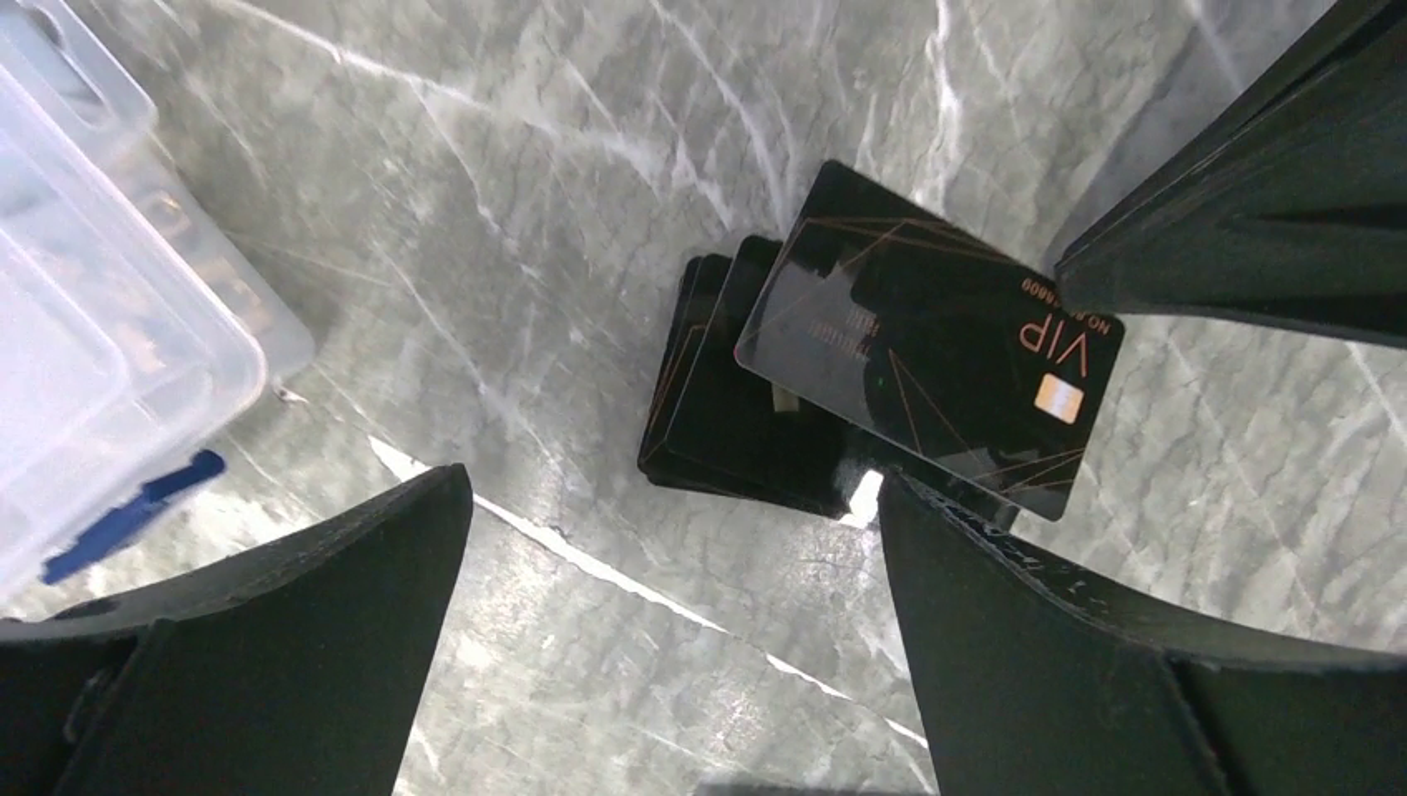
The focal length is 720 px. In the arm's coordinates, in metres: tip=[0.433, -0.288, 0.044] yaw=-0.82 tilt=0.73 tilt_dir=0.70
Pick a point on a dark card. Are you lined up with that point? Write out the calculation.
Dark card: pixel (916, 332)
Going straight down, the gripper lands at: (672, 461)
Gap right in the image ~ 0.055 m
Gap up in the image ~ 0.031 m
Image right, in the arm's axes = (cos(yaw), sin(yaw)) = (cos(-0.82), sin(-0.82)) = (0.682, -0.731)
Image up, in the arm's axes = (-sin(yaw), cos(yaw)) = (0.731, 0.682)
Move = gap right * image right + gap up * image up = 0.055 * (0.682, -0.731) + 0.031 * (0.731, 0.682) = (0.060, -0.019) m
Goal = tip + move = (0.433, -0.288) + (0.060, -0.019) = (0.493, -0.307) m
Distance to move = sqrt(0.060**2 + (-0.019)**2) = 0.063 m
Lined up (within 0.02 m)? 0.063 >= 0.02, so no
